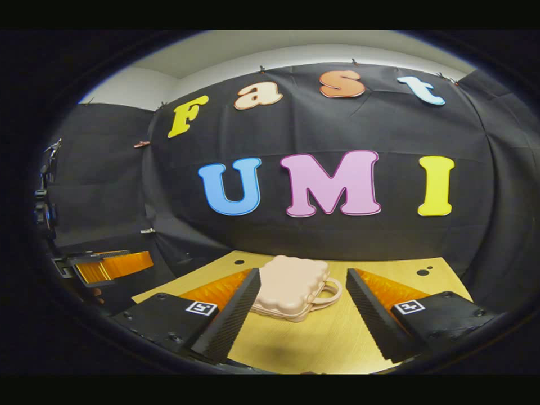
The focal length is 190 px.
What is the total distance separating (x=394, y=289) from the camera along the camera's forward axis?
0.083m

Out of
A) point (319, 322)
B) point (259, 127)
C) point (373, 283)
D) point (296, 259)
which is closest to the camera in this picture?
point (373, 283)

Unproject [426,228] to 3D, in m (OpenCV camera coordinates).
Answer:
(0.618, 0.115, 0.509)

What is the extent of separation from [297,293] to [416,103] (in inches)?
36.00

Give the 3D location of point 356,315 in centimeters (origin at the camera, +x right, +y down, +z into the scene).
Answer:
(23.3, 37.3, 37.4)

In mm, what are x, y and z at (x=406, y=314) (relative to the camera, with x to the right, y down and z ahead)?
(62, 61, 50)

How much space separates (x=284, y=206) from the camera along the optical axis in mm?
744

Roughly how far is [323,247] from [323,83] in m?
0.837

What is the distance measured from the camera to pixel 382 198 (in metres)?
0.577

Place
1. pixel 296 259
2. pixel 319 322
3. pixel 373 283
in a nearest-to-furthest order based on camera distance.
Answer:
pixel 373 283, pixel 319 322, pixel 296 259

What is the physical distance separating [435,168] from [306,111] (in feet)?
1.923

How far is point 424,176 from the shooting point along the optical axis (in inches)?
19.24

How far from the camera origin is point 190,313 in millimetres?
68

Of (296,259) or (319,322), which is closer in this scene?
(319,322)

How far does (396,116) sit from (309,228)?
650 millimetres

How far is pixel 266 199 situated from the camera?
30.37 inches

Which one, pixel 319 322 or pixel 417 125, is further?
pixel 417 125

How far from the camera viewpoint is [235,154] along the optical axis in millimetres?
779

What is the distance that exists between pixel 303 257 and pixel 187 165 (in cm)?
79.5

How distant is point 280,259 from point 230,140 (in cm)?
61.6

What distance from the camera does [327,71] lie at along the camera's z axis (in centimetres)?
59.3

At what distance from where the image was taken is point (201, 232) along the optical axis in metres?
0.922

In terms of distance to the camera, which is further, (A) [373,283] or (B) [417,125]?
(B) [417,125]
